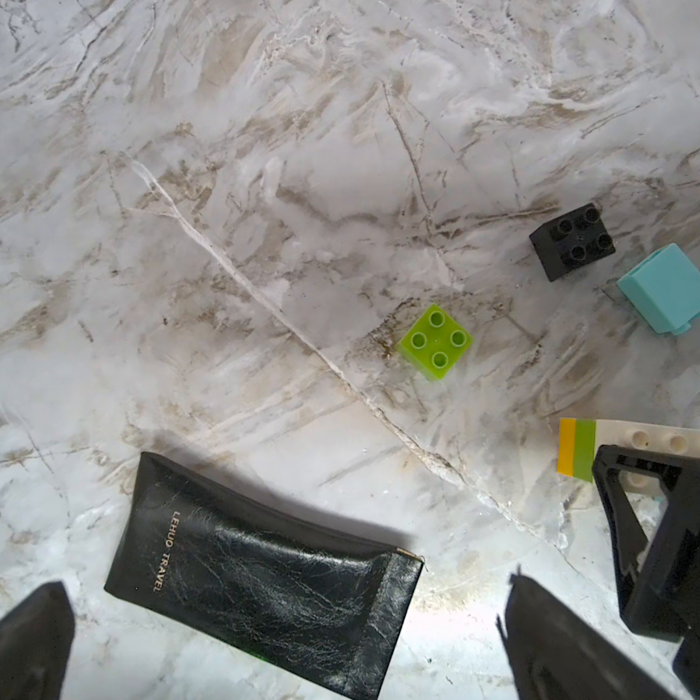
- Length of the black leather pouch? Use inches. Roughly is fine.
- The span of the black leather pouch along its longest direction is 7 inches.
